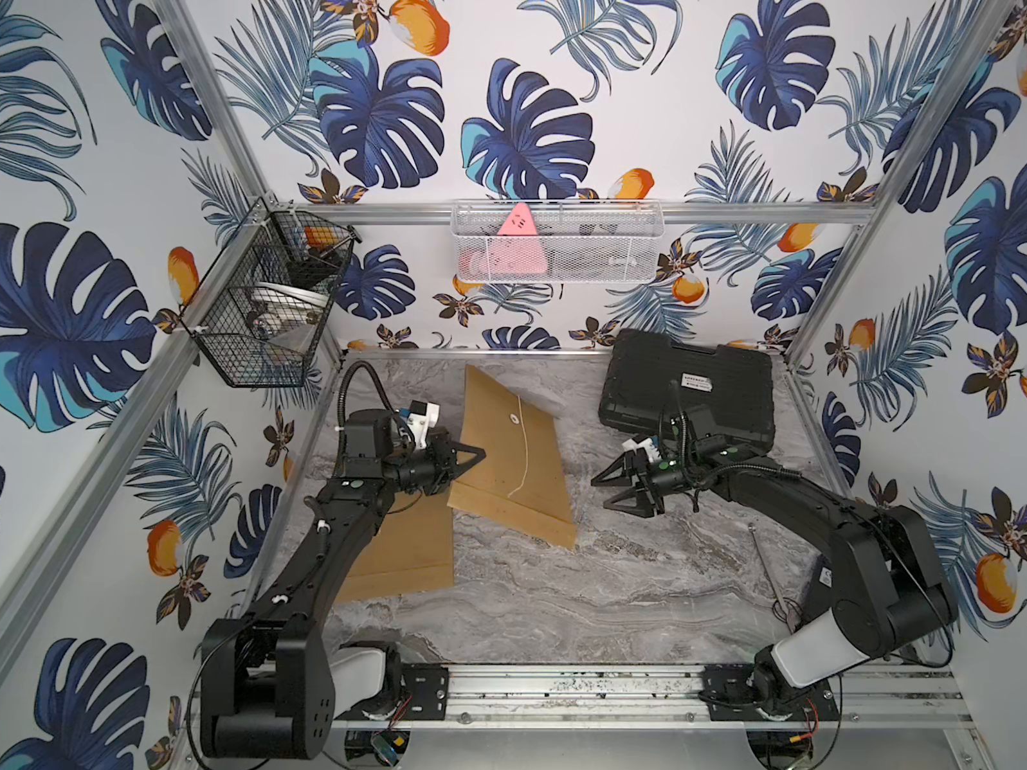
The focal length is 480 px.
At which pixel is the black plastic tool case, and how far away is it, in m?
(723, 392), 1.068 m
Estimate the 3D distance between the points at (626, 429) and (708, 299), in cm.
38.5
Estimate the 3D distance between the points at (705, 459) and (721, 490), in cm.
4.8
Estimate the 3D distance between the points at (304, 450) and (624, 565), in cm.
76.5
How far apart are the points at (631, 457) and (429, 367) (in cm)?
63.5
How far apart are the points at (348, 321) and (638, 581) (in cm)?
92.0
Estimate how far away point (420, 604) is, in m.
0.85
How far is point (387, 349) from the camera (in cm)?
129.1
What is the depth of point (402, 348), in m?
1.29
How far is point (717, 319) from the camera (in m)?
1.21
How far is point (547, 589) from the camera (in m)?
0.87
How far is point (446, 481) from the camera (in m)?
0.75
